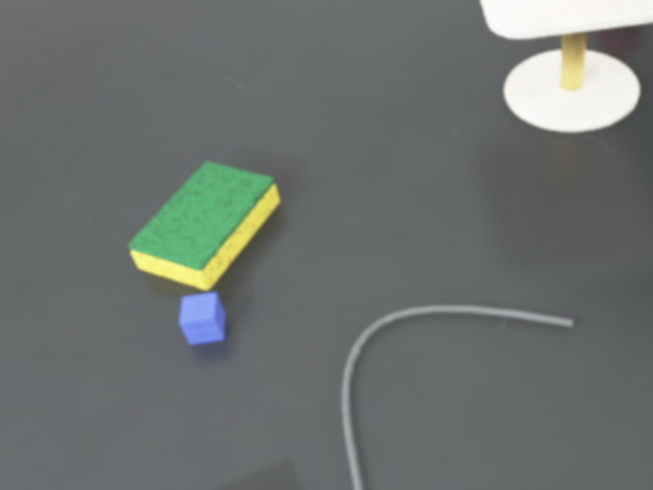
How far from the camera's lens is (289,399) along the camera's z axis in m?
0.555

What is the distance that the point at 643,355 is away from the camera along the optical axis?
0.526 metres

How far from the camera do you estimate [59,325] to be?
0.643 meters

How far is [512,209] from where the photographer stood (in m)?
0.648

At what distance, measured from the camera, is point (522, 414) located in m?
0.513

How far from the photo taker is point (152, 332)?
24.46 inches

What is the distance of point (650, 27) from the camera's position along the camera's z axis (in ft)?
2.628

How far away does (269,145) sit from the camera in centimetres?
76.3

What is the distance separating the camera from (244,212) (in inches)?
25.96
